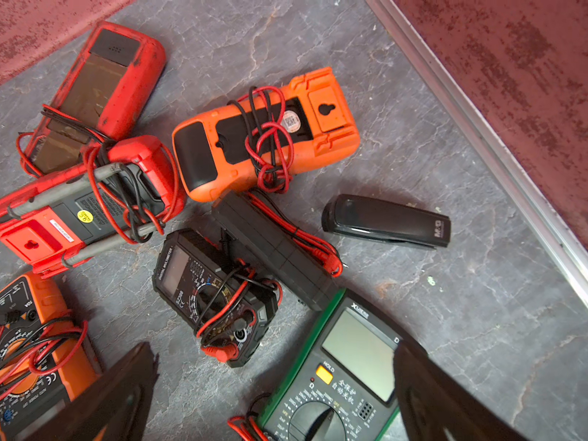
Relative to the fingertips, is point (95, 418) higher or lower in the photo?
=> lower
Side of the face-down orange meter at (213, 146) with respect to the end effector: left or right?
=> left
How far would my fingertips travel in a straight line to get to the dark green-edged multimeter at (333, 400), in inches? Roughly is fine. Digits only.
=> 6
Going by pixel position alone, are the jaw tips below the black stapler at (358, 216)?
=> yes
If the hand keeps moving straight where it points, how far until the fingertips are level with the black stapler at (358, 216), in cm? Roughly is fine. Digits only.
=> 12
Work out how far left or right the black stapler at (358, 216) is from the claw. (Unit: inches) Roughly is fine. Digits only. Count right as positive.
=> 3
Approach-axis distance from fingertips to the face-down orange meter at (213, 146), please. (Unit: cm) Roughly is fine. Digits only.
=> 16
